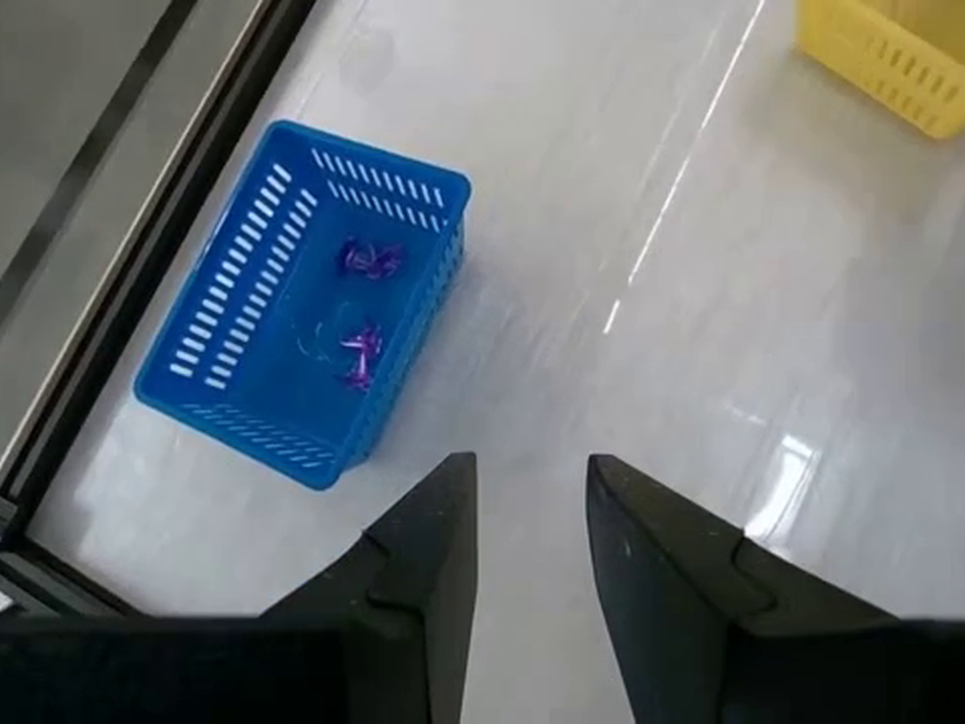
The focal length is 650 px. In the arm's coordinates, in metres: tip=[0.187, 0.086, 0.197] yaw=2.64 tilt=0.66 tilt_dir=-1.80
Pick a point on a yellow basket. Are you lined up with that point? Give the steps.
Yellow basket: pixel (939, 59)
Where the gripper would land, going straight down: (586, 529)
Gap right in the picture: about 0.153 m
Gap up in the picture: about 0.181 m
Picture right, in the arm's axes = (cos(yaw), sin(yaw)) = (cos(2.64), sin(2.64)) = (-0.877, 0.481)
Picture up, in the arm's axes = (-sin(yaw), cos(yaw)) = (-0.481, -0.877)
Move = gap right * picture right + gap up * picture up = 0.153 * (-0.877, 0.481) + 0.181 * (-0.481, -0.877) = (-0.221, -0.085) m
Target = tip + move = (0.187, 0.086) + (-0.221, -0.085) = (-0.034, 0.001) m
Length of the move = sqrt((-0.221)^2 + (-0.085)^2) = 0.237 m
Lined up (within 0.02 m)? 0.237 >= 0.02, so no
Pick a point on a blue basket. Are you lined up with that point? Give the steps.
Blue basket: pixel (248, 363)
Where the gripper would land, going straight down: (586, 529)
Gap right in the picture: about -0.174 m
Gap up in the picture: about 0.087 m
Picture right, in the arm's axes = (cos(yaw), sin(yaw)) = (cos(2.64), sin(2.64)) = (-0.877, 0.481)
Picture up, in the arm's axes = (-sin(yaw), cos(yaw)) = (-0.481, -0.877)
Move = gap right * picture right + gap up * picture up = -0.174 * (-0.877, 0.481) + 0.087 * (-0.481, -0.877) = (0.111, -0.160) m
Target = tip + move = (0.187, 0.086) + (0.111, -0.160) = (0.298, -0.074) m
Length of the move = sqrt(0.111^2 + (-0.160)^2) = 0.195 m
Lined up (within 0.02 m)? 0.195 >= 0.02, so no
